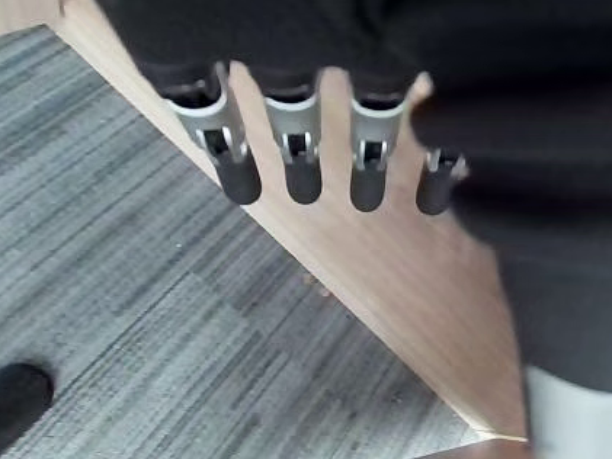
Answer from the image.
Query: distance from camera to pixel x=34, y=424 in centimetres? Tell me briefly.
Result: Around 49.1 cm.
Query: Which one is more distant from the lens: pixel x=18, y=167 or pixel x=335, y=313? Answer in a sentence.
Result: Pixel x=335, y=313 is further away.
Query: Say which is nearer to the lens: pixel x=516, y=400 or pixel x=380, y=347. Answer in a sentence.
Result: Pixel x=516, y=400 sits closer.
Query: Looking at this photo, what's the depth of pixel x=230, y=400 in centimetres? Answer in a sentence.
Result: Pixel x=230, y=400 sits about 56.4 cm away.
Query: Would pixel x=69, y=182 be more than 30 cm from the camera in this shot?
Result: Yes
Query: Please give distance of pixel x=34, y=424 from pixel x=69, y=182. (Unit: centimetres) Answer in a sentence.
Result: It comes to 27.9 cm.
